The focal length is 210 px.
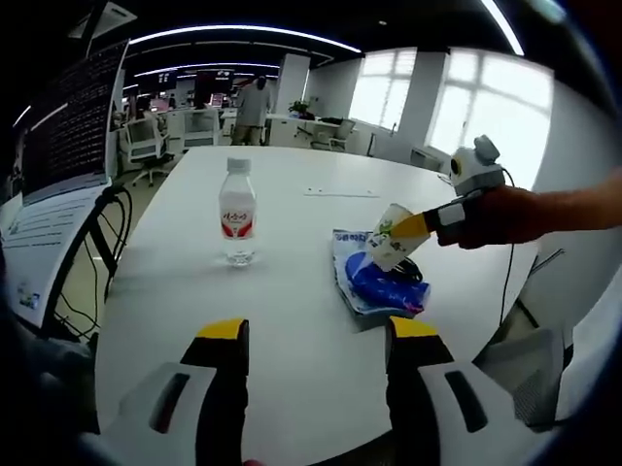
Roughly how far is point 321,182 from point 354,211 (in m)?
0.201

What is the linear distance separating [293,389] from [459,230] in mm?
278

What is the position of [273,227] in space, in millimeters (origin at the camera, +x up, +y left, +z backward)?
(9, 93, -437)

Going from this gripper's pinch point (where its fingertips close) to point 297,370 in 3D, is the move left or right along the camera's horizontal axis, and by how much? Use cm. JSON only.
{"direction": "left", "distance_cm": 2.1}

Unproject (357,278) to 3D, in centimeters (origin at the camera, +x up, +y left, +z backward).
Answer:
(-7.4, -6.4, -32.2)

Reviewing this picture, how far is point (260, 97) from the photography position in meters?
2.269

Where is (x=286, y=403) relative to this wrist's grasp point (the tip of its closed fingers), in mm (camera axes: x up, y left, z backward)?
(-142, 32, -46)

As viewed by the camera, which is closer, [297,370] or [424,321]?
[297,370]

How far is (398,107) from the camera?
9.964 ft

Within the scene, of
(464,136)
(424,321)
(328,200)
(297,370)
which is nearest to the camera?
(297,370)

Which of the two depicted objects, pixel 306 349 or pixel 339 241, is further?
pixel 339 241

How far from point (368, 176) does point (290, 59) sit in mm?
5765

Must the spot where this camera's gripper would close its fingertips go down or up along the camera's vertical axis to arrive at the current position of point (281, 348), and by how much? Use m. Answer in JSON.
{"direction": "down", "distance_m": 0.097}

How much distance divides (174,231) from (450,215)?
0.480 m

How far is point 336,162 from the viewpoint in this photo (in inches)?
38.59

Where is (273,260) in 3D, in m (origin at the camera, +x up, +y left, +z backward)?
(-0.051, 0.077, -0.357)

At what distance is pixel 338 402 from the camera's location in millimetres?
179

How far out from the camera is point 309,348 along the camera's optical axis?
23.7 centimetres

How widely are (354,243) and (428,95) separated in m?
3.330

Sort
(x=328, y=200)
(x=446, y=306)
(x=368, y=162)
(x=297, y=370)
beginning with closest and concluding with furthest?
(x=297, y=370) < (x=446, y=306) < (x=328, y=200) < (x=368, y=162)

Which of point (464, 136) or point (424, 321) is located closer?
point (424, 321)

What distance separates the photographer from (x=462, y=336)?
26.9cm

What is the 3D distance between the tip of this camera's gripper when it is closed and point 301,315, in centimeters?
16.9

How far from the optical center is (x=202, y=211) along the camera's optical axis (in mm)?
438

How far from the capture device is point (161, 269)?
10.90 inches

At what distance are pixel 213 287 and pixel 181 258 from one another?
0.096 metres

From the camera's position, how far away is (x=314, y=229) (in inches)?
18.09
